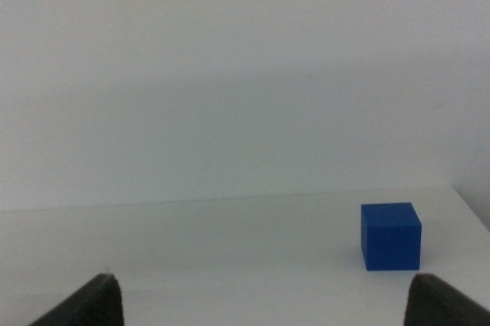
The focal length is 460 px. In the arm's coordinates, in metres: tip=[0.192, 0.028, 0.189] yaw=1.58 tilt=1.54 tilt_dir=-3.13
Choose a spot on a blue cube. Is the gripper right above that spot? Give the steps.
Blue cube: at (389, 237)
Where the gripper would land: below the picture
Error right in the picture ~ 0.126 m
Error up in the picture ~ 0.298 m
Picture right, in the arm's axes = (cos(yaw), sin(yaw)) = (cos(1.58), sin(1.58)) = (-0.009, 1.000)
Picture up, in the arm's axes = (-sin(yaw), cos(yaw)) = (-1.000, -0.009)
Move = error right * picture right + error up * picture up = 0.126 * (-0.009, 1.000) + 0.298 * (-1.000, -0.009) = (-0.299, 0.123) m
Target = tip + move = (0.192, 0.028) + (-0.299, 0.123) = (-0.107, 0.151) m
Distance to move = sqrt((-0.299)**2 + 0.123**2) = 0.323 m
Lined up (within 0.02 m)? 0.323 >= 0.02, so no
